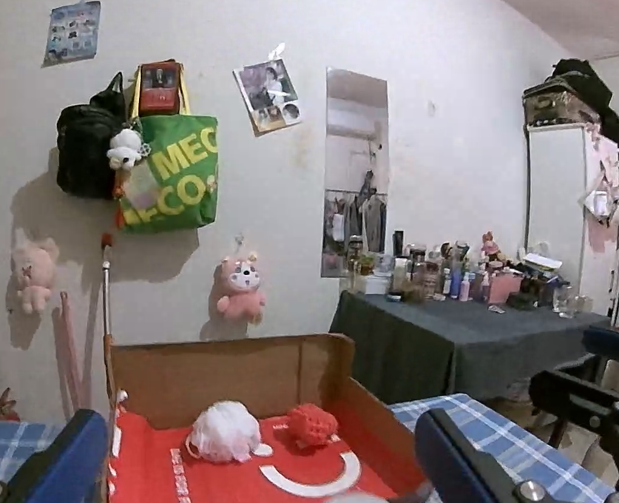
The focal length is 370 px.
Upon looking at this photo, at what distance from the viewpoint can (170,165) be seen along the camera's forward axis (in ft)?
3.451

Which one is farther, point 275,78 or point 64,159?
point 275,78

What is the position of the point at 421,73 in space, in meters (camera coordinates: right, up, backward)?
(0.559, 0.874, -1.609)

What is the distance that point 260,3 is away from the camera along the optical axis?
130.1 centimetres

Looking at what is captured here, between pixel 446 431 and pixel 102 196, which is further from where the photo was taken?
pixel 102 196

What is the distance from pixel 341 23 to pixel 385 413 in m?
1.578

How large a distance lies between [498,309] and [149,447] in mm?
1370

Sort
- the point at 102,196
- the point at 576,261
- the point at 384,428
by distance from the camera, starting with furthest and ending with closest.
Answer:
the point at 576,261, the point at 102,196, the point at 384,428

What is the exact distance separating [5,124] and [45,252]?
54.3cm

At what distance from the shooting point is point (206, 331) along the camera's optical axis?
4.402 ft

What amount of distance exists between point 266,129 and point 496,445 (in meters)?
1.249

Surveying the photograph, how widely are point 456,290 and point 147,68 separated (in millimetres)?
1478

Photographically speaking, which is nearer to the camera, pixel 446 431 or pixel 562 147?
pixel 446 431

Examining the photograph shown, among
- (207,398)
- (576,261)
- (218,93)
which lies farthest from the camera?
(576,261)

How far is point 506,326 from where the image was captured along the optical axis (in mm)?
1117

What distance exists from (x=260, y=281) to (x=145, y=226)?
49.4 cm

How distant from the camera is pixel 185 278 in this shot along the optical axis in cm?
129.6

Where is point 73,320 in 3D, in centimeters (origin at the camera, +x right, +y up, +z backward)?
(-85.6, -23.2, -114.4)

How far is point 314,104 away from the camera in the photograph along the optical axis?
4.669ft

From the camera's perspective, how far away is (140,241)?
1223 mm

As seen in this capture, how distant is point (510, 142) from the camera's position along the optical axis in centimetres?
187.1

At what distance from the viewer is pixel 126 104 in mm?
1105

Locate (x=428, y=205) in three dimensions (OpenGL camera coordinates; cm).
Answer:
(55.6, 22.4, -167.0)
